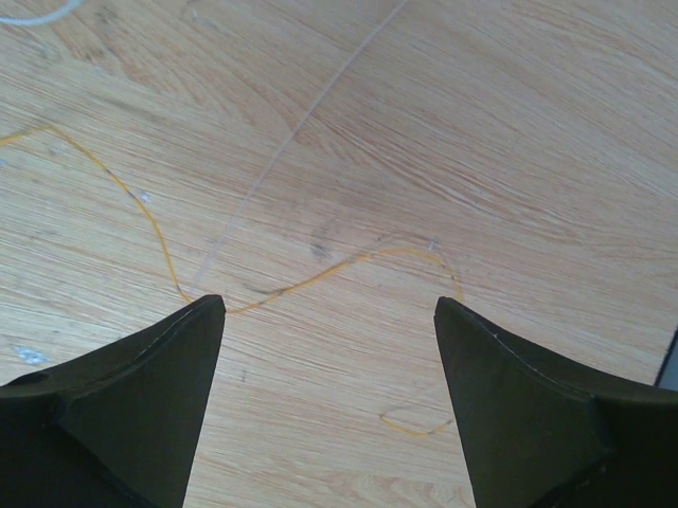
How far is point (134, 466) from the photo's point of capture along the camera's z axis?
0.087 meters

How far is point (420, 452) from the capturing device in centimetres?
29.9

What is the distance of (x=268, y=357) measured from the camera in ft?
0.850

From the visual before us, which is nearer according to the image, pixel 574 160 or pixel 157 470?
pixel 157 470

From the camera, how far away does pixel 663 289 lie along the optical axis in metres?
0.326

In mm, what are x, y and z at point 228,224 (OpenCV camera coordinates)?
(-65, -18, 239)

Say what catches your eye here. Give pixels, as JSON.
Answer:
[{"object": "orange strand", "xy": [318, 277]}]

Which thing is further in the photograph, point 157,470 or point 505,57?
point 505,57

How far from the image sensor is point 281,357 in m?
0.261

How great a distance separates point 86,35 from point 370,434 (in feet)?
0.946

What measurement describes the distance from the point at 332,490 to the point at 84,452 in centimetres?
25.6

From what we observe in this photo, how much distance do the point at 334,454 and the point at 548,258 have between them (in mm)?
203

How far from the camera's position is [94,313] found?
9.08 inches

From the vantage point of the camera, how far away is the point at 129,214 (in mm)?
226

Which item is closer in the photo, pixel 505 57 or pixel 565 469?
pixel 565 469

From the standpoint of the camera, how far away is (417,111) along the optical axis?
25.4cm

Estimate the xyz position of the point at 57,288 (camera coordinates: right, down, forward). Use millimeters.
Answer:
(-154, 17, 224)

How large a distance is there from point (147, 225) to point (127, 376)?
164 mm
